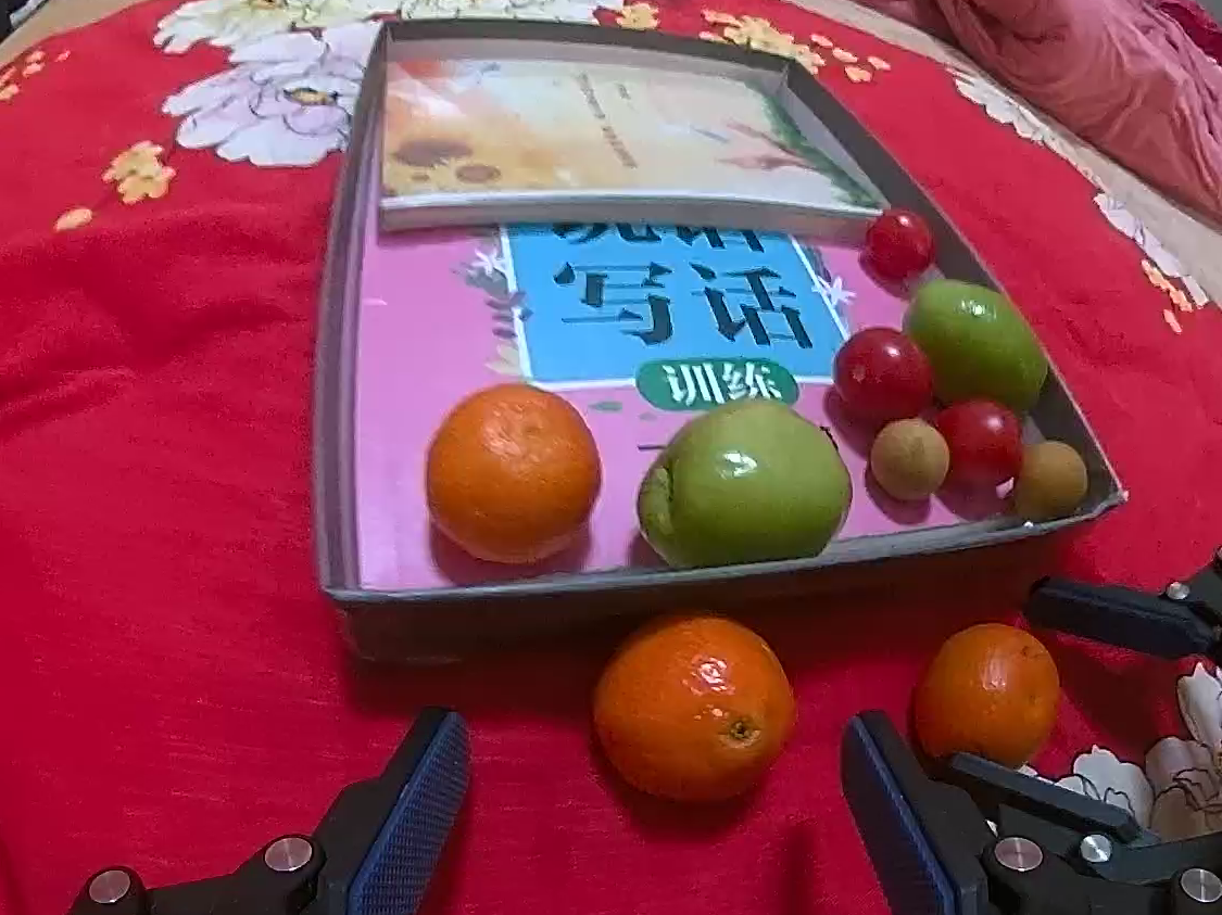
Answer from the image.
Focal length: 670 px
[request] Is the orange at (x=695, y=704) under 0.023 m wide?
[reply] no
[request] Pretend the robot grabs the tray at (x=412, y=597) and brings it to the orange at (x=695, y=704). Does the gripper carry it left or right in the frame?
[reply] right
